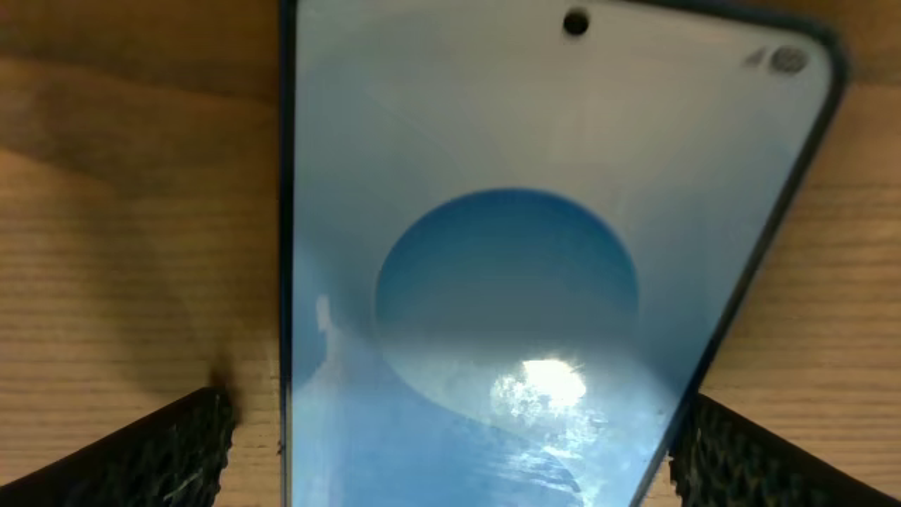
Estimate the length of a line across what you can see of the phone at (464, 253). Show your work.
Physical size ≈ 7.8 cm
Edges: (282, 253), (762, 253)
Apparent size = 762 − 282 = 480 px
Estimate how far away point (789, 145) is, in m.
0.067
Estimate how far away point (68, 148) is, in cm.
7.3
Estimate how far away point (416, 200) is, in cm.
6.9
